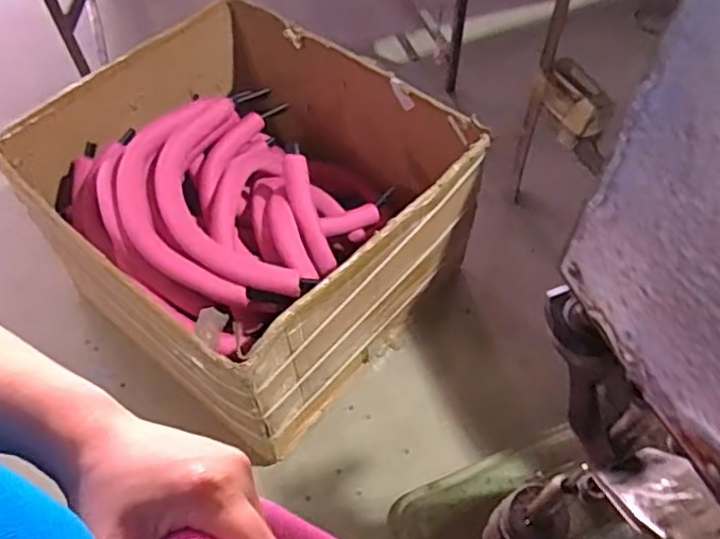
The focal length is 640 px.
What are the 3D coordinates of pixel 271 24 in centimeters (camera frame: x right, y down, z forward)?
(-19.2, -53.2, 140.8)

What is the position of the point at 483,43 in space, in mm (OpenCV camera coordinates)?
(421, -771, 2184)

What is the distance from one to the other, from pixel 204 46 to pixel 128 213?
445 mm

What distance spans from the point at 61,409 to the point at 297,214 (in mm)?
986

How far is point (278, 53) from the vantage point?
1.45 meters

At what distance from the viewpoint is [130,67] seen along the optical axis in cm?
135.1

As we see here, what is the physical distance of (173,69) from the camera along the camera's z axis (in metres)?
1.42

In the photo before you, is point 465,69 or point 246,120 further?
point 465,69

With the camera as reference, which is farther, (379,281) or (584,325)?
(379,281)

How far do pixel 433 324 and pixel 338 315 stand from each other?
48.6 centimetres

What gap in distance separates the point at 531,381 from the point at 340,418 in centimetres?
44.6

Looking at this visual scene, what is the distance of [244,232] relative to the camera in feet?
4.30

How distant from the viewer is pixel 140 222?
1199 millimetres

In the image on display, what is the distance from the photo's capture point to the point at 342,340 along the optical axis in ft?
4.11

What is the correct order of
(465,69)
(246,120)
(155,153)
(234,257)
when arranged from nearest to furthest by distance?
1. (234,257)
2. (155,153)
3. (246,120)
4. (465,69)

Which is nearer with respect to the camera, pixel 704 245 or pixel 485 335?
pixel 704 245

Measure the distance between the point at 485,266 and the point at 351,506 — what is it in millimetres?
677

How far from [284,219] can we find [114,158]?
35.3 cm

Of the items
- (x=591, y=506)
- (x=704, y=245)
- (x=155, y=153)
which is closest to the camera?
(x=704, y=245)

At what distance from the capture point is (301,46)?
1431 mm

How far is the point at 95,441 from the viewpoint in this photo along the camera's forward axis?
12.38 inches

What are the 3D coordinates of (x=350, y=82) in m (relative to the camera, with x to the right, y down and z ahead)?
(-0.021, -0.418, 1.439)

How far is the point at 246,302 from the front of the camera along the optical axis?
1.13 metres
